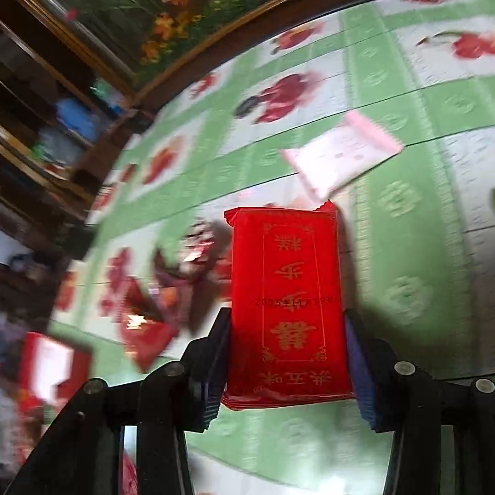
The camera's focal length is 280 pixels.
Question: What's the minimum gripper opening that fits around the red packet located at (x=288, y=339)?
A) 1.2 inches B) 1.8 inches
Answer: B

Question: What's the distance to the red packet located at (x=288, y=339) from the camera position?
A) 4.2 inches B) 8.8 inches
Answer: A

